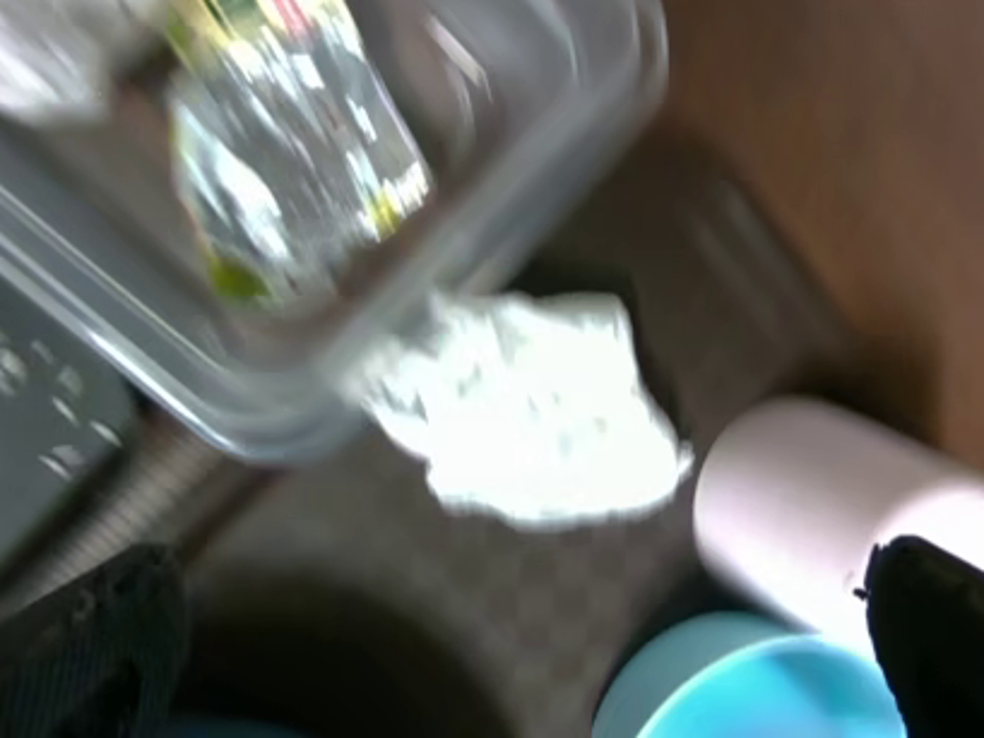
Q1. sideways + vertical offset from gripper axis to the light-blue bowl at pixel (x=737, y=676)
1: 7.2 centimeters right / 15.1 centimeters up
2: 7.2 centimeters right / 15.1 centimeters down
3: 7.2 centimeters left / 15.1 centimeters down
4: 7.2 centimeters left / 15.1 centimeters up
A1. 2

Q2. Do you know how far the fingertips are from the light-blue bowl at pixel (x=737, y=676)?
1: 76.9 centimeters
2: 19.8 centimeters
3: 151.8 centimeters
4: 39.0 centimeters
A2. 2

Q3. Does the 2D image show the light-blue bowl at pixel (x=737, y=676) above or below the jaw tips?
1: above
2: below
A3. 2

